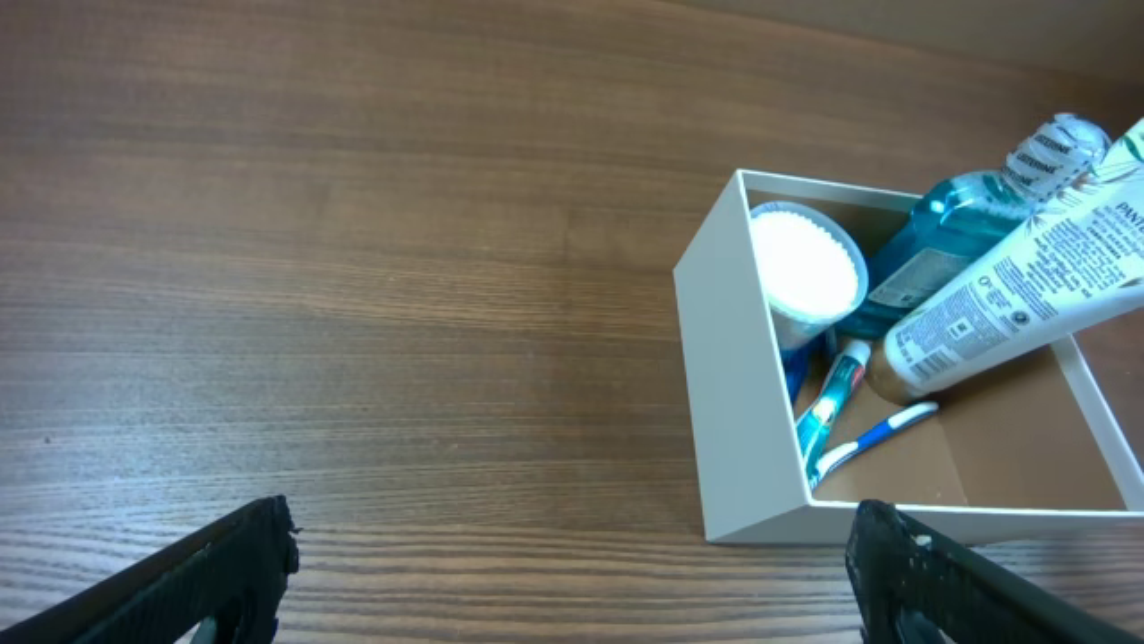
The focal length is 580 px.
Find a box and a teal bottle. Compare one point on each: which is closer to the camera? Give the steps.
Box: pixel (1014, 467), depth ≈ 33.9 cm
Teal bottle: pixel (978, 204), depth ≈ 30.3 cm
Comparison: 30.3 < 33.9
Answer: teal bottle
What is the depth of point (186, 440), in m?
0.29
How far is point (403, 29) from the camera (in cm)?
47.6
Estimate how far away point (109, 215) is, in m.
0.34
